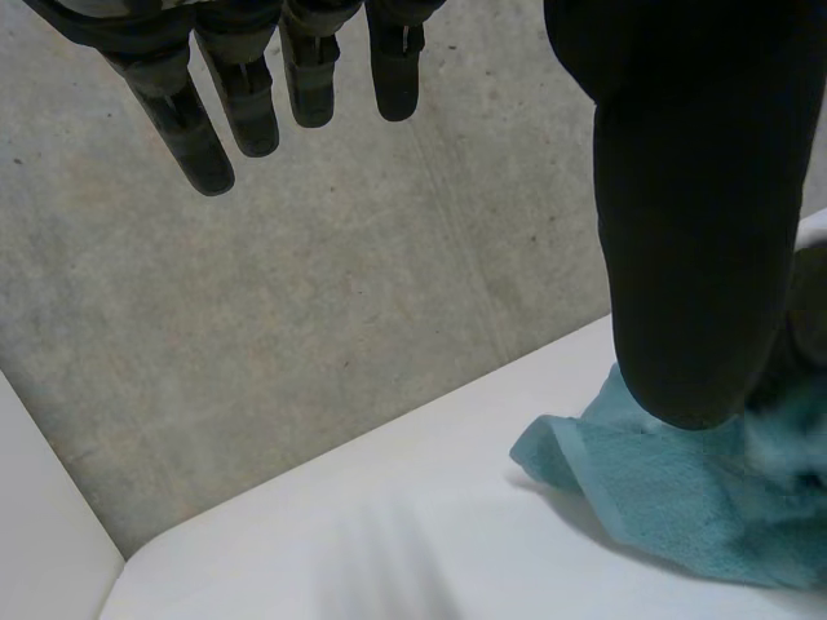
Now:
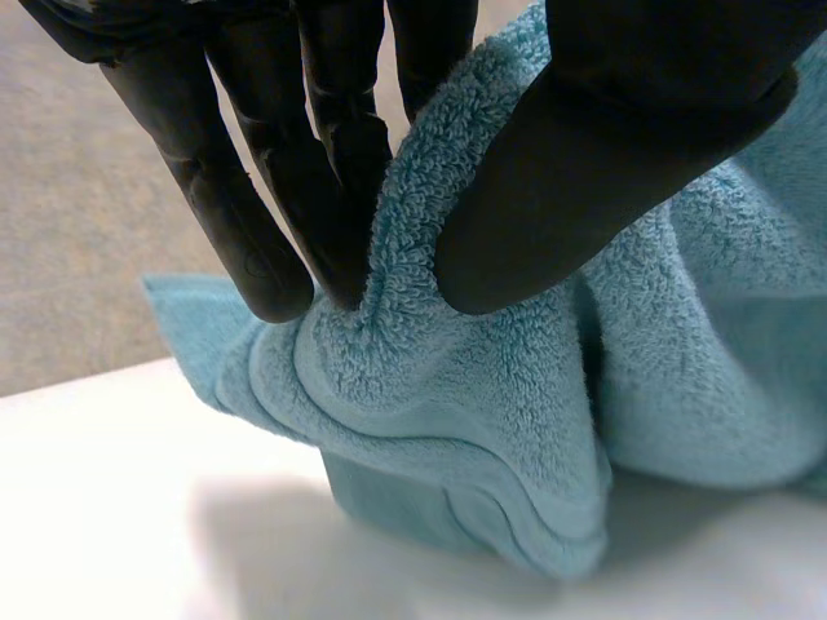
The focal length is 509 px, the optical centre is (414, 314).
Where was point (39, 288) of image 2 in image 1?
[230, 399]
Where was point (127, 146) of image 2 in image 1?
[282, 248]
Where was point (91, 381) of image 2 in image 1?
[291, 478]
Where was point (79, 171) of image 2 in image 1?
[245, 282]
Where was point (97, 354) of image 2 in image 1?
[290, 449]
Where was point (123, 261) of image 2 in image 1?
[297, 358]
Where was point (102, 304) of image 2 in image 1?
[286, 401]
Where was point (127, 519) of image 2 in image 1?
out of view
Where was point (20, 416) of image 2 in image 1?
[246, 527]
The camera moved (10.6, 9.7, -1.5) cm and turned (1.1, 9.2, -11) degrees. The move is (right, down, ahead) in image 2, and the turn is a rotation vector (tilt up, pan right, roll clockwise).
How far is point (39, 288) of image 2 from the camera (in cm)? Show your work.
Match in image 1: (230, 399)
Lens distortion: small
Without the rotation = (230, 399) rotated by (-1.1, -9.2, 11) degrees = (115, 368)
Parallax in y = 368 − 288 = 80 px
Pixels from centre = 368 − 314 = 54 px
Depth = (focal length × move down − pixels from centre × move ahead) / parallax = (509 × 9.7 − 54 × (-1.5)) / 80 = (4937.3 − (-81)) / 80 = 5018.3 / 80 = 62.7 cm
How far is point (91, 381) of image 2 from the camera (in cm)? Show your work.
Match in image 1: (291, 478)
Lens distortion: small
Without the rotation = (291, 478) rotated by (-1.1, -9.2, 11) degrees = (167, 462)
Parallax in y = 462 − 381 = 81 px
Pixels from centre = 462 − 314 = 148 px
Depth = (focal length × move down − pixels from centre × move ahead) / parallax = (509 × 9.7 − 148 × (-1.5)) / 81 = (4937.3 − (-222)) / 81 = 5159.3 / 81 = 63.7 cm
